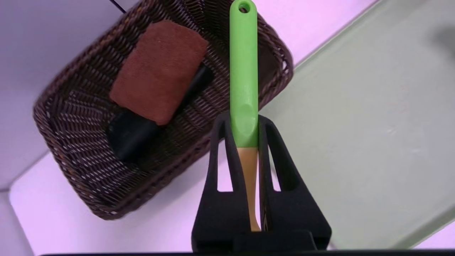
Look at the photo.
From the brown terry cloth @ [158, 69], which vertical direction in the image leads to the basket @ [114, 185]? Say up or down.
Down
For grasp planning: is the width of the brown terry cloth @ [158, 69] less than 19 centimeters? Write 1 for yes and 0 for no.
1
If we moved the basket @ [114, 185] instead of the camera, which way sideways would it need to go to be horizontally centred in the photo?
Right
